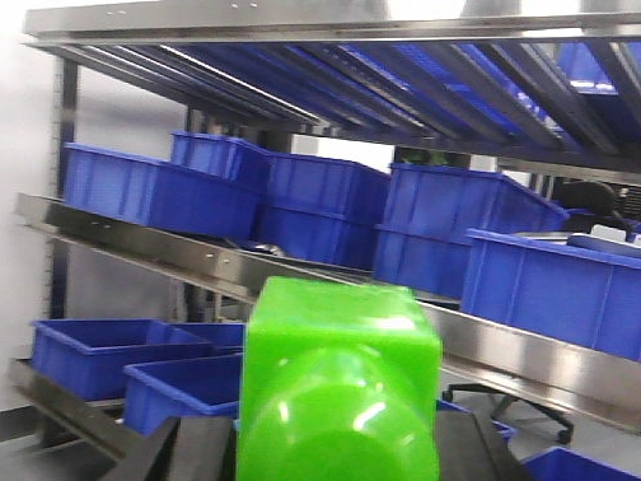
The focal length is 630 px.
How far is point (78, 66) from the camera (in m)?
2.045
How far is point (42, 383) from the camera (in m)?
1.953
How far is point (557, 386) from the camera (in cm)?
102.7
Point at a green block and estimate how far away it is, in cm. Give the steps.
Location: (336, 407)
Edges: (237, 443), (437, 452)
Size in the image = sqrt((437 - 237)**2 + (452 - 443)**2) = 200 px
Actual size ~ 2.9 cm
Distance = focal length * actual size / size in the image = 630 * 2.9 / 200 = 9.1 cm
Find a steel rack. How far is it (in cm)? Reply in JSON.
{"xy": [558, 363], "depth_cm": 101.2}
